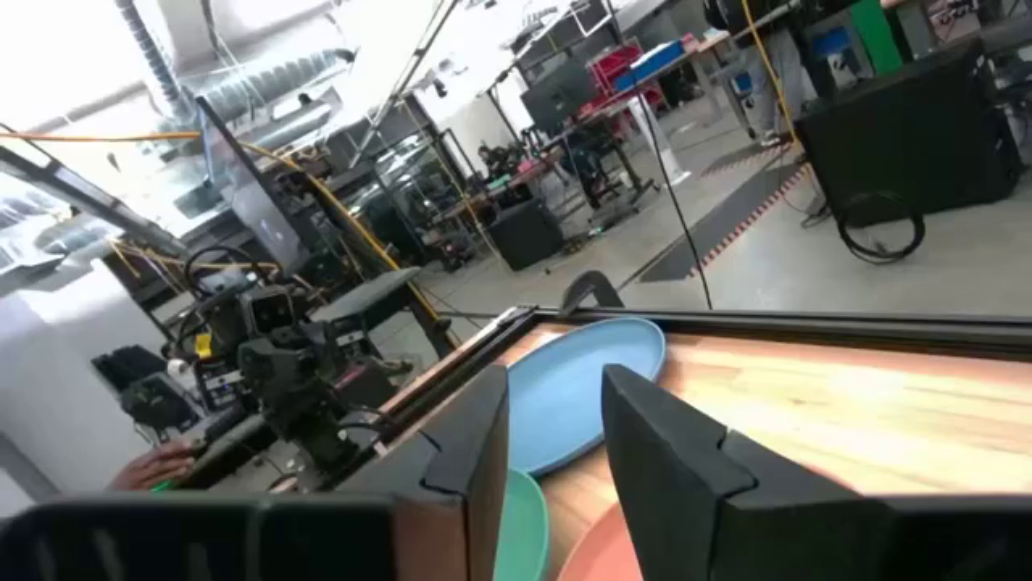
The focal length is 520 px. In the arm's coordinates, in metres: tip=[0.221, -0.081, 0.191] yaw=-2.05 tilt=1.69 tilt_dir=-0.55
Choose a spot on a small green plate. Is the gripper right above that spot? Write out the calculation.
Small green plate: pixel (524, 530)
Spot straight below the gripper: below the picture
Error right in the picture ≈ -0.120 m
Error up in the picture ≈ 0.251 m
Picture right, in the arm's axes = (cos(yaw), sin(yaw)) = (cos(-2.05), sin(-2.05)) = (-0.461, -0.887)
Picture up, in the arm's axes = (-sin(yaw), cos(yaw)) = (0.887, -0.461)
Move = error right * picture right + error up * picture up = -0.120 * (-0.461, -0.887) + 0.251 * (0.887, -0.461) = (0.278, -0.009) m
Target = tip + move = (0.221, -0.081) + (0.278, -0.009) = (0.499, -0.090) m
Distance to move = sqrt(0.278^2 + (-0.009)^2) = 0.278 m
Lined up (within 0.02 m)? 0.278 >= 0.02, so no
